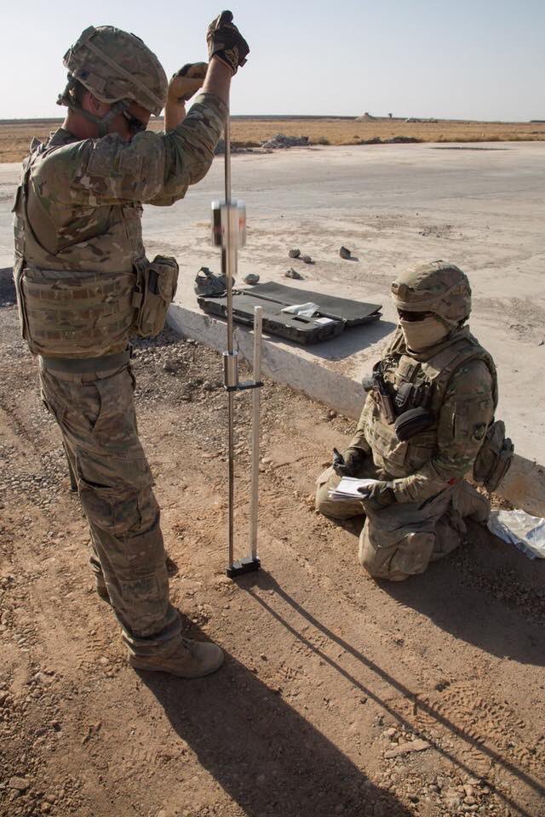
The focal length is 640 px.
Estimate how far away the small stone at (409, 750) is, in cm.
235.9
